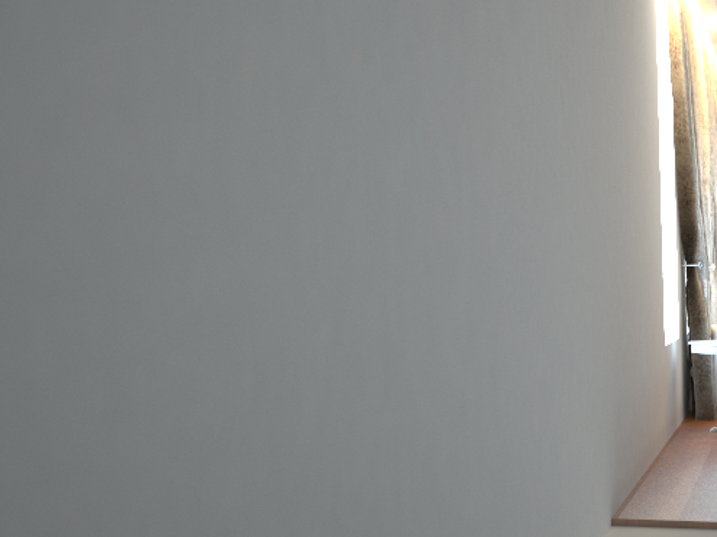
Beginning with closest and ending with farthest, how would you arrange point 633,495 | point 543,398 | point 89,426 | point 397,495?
point 89,426
point 397,495
point 543,398
point 633,495

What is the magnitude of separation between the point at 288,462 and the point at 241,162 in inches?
25.2

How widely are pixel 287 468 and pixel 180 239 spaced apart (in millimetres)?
661

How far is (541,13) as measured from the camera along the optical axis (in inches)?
214

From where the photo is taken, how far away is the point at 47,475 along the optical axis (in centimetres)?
184

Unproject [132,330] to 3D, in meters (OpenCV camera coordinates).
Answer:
(-0.35, 0.10, 2.06)

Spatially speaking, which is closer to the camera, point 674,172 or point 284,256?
point 284,256

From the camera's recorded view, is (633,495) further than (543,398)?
Yes

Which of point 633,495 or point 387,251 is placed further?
point 633,495

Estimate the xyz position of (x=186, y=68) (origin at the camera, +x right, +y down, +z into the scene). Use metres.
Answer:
(-0.30, -0.35, 2.23)

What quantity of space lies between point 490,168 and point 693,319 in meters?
8.13

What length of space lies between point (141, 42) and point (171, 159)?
210mm

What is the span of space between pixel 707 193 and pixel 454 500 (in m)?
10.7

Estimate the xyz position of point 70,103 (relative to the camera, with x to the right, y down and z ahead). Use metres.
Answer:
(-0.42, -0.24, 1.88)

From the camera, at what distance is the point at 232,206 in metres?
2.41

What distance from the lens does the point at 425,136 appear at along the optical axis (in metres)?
3.67

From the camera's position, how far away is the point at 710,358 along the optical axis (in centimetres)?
1200

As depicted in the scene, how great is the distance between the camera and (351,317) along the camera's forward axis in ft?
9.99

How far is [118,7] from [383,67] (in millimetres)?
1362

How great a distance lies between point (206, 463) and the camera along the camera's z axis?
231 cm

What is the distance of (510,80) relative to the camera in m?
4.81

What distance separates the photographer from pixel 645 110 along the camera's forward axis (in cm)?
942

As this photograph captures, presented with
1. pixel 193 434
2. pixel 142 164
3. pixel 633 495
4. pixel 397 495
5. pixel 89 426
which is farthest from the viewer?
pixel 633 495
